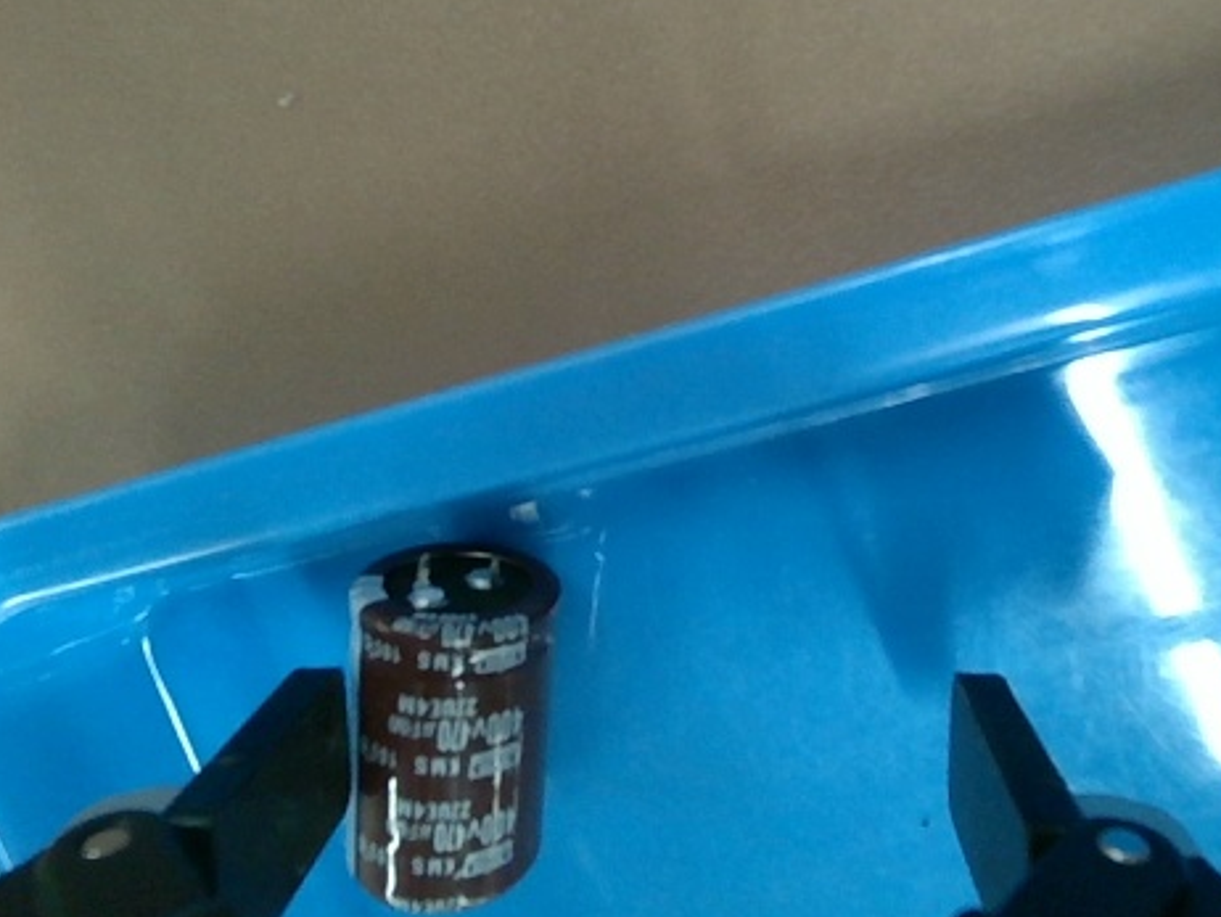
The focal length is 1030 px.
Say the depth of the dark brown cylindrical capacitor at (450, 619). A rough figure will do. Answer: 5 inches.
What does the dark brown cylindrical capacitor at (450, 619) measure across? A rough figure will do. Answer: 1 inch.
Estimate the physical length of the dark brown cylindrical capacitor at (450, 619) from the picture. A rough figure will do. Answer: 2 inches.
